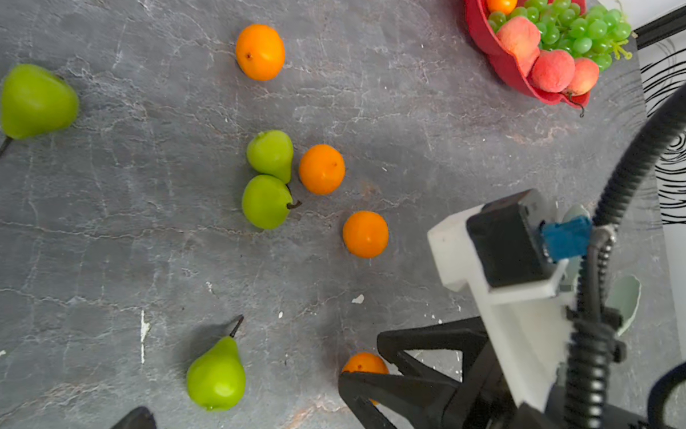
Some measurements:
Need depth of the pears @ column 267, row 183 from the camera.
The pears @ column 267, row 183 sits about 0.24 m away.
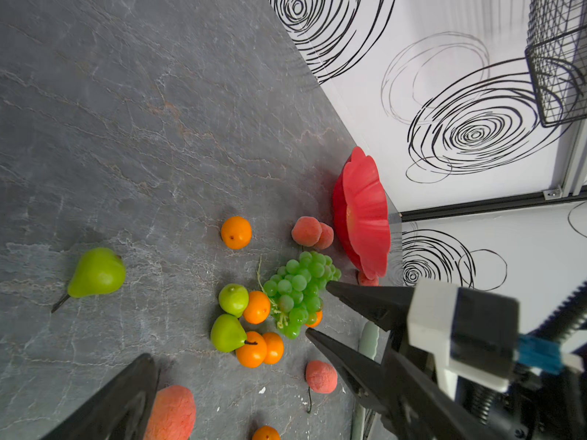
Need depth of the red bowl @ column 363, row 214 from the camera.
The red bowl @ column 363, row 214 sits about 0.61 m away.
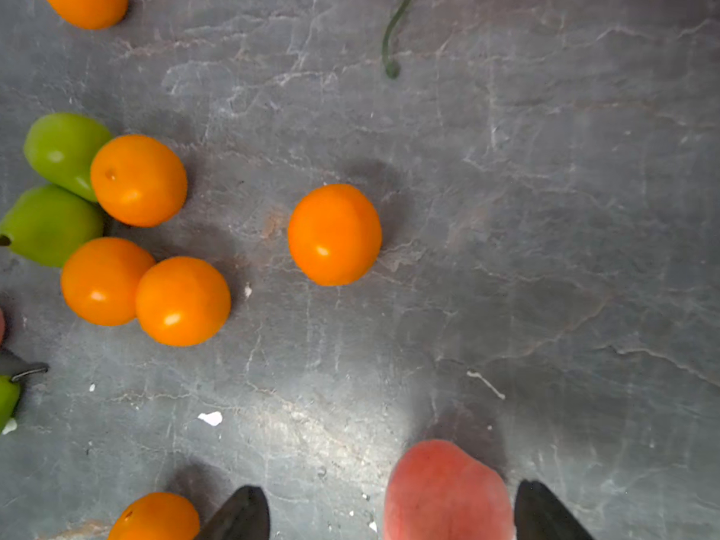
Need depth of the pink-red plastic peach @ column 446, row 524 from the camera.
The pink-red plastic peach @ column 446, row 524 sits about 0.11 m away.
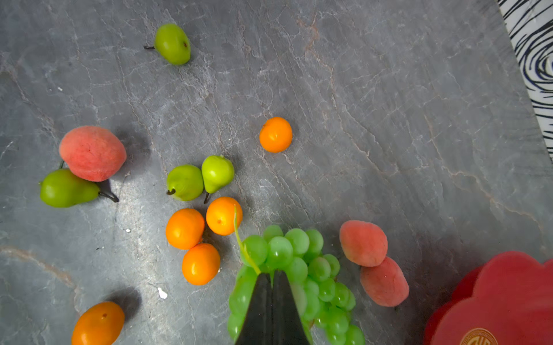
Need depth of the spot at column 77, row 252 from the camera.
The spot at column 77, row 252 sits about 0.18 m away.
